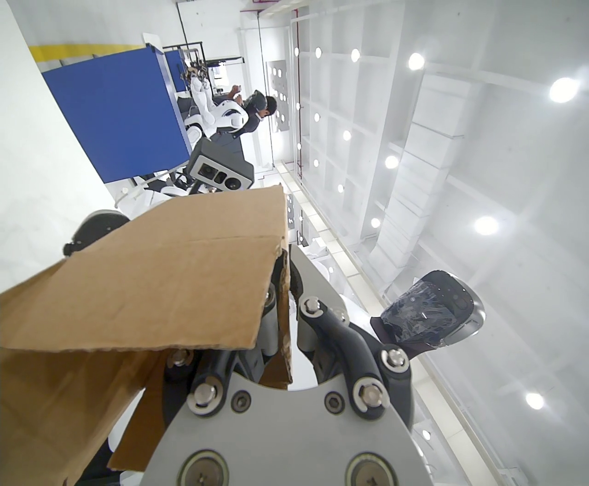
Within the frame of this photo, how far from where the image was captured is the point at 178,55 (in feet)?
7.238

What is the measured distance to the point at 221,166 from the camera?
22.6 cm

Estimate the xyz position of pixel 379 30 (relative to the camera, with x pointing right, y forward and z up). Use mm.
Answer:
(1610, 3523, 3777)

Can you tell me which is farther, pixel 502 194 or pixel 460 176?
pixel 460 176

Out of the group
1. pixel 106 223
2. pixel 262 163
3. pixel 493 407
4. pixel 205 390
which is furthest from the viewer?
pixel 262 163

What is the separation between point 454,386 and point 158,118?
574.9cm

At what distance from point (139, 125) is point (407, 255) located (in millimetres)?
4537

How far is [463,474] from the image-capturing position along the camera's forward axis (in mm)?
3270

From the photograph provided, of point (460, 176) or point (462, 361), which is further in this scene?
point (462, 361)

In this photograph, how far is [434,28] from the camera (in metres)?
2.822

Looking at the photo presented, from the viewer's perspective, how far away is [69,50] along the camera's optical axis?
5.037ft

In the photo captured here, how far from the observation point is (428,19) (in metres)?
2.851

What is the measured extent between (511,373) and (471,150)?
330.4 cm

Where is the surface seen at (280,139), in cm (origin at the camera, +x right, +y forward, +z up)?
(-18.2, 708.2, 355.9)

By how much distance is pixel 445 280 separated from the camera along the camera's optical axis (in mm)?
522

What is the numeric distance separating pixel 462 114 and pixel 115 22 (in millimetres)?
4642

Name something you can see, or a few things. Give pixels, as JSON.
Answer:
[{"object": "cardboard", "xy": [160, 286]}]

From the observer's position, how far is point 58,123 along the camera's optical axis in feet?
1.487
